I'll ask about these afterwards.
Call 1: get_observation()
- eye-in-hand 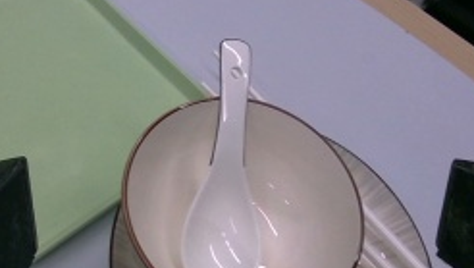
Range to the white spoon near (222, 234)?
Roughly 223 mm.
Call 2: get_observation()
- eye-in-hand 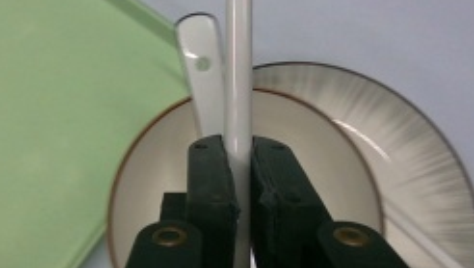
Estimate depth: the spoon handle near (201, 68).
Roughly 173 mm.
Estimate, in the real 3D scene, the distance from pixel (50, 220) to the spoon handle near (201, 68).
Roughly 134 mm.
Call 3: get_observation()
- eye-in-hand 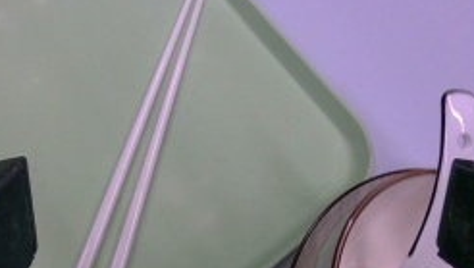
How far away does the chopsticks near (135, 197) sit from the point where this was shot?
Roughly 206 mm.
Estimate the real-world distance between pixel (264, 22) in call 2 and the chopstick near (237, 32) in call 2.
Roughly 176 mm.
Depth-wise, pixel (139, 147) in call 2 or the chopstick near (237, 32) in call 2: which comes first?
The chopstick near (237, 32) in call 2.
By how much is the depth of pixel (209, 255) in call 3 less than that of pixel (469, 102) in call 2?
58 mm.
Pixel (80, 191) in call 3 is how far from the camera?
Roughly 201 mm.
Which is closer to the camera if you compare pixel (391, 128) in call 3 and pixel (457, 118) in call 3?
Pixel (457, 118) in call 3.
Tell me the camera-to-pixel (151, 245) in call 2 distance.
Roughly 68 mm.
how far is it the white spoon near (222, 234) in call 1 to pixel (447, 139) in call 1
Roughly 228 mm.
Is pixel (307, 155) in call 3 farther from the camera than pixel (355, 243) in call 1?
Yes.
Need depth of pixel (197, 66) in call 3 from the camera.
Roughly 251 mm.
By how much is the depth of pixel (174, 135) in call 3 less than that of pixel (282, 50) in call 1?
145 mm.
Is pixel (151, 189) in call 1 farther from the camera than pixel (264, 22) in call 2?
No.
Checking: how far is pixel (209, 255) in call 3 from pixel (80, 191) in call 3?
Roughly 71 mm.
